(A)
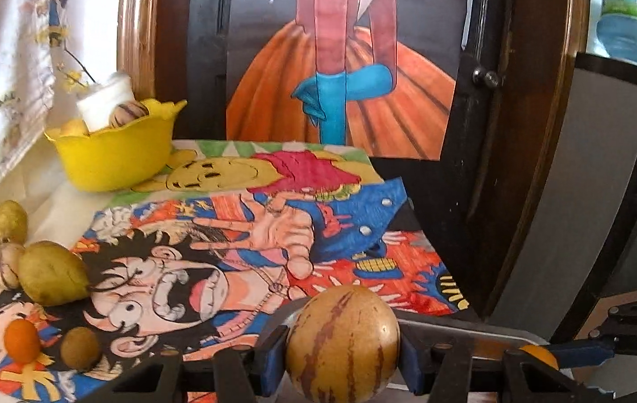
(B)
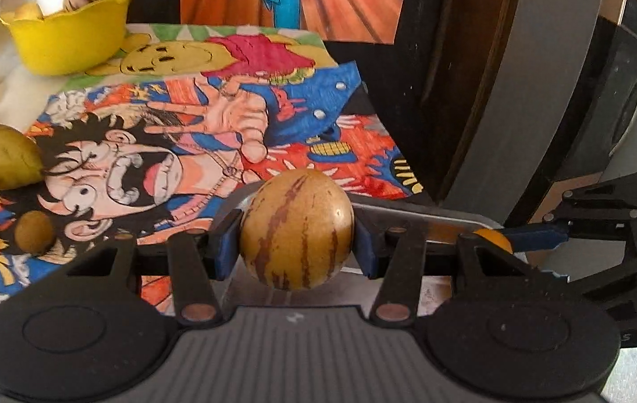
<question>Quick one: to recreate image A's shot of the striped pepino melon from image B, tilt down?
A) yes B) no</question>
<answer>B</answer>
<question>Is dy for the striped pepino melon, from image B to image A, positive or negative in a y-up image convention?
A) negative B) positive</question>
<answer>A</answer>
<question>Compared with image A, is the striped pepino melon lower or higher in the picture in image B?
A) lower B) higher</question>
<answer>B</answer>
